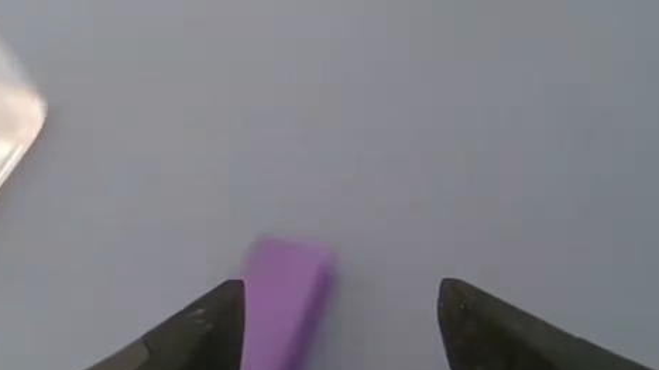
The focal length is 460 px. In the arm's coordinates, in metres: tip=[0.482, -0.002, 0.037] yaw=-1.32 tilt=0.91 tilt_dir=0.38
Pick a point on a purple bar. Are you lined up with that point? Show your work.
Purple bar: pixel (274, 333)
Spot straight below the gripper: (352, 350)
Gap right in the picture: about -0.023 m
Gap up in the picture: about 0.005 m
Picture right, in the arm's axes = (cos(yaw), sin(yaw)) = (cos(-1.32), sin(-1.32)) = (0.248, -0.969)
Picture up, in the arm's axes = (-sin(yaw), cos(yaw)) = (0.969, 0.248)
Move = gap right * picture right + gap up * picture up = -0.023 * (0.248, -0.969) + 0.005 * (0.969, 0.248) = (-0.001, 0.024) m
Target = tip + move = (0.482, -0.002) + (-0.001, 0.024) = (0.481, 0.022) m
Distance to move = sqrt((-0.001)^2 + 0.024^2) = 0.024 m
Lined up (within 0.02 m)? 0.024 >= 0.02, so no
